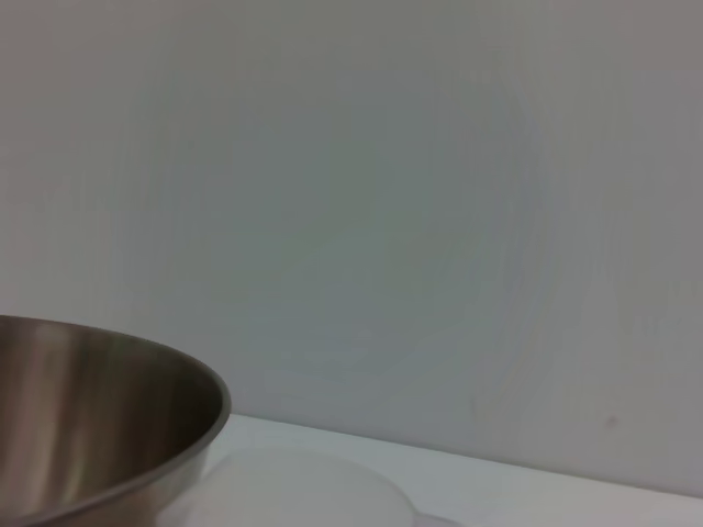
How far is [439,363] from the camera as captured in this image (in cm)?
44.6

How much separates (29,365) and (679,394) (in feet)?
1.205

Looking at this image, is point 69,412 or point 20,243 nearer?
point 69,412

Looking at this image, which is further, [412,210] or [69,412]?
[412,210]

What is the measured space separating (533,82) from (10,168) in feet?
1.221

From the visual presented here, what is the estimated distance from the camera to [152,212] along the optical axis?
472 millimetres

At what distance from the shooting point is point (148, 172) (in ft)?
1.533

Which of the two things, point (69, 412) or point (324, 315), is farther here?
point (324, 315)

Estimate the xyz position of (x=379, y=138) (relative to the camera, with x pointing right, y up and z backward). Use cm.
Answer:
(1.3, 8.1, -42.7)

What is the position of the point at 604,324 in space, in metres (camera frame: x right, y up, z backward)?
(0.154, -0.037, -0.419)

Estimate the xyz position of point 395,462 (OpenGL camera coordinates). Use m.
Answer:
(0.024, -0.129, -0.437)

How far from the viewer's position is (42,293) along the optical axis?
1.657ft

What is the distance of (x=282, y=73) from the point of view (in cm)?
43.3

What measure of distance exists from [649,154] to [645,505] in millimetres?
214

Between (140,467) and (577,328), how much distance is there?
10.74 inches

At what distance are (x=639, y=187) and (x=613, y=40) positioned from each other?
8.7 cm

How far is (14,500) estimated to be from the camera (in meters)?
0.293

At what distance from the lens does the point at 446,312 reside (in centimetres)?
43.8

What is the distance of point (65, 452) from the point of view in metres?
0.298

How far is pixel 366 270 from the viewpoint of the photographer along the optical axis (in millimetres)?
445

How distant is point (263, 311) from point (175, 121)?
0.143 m
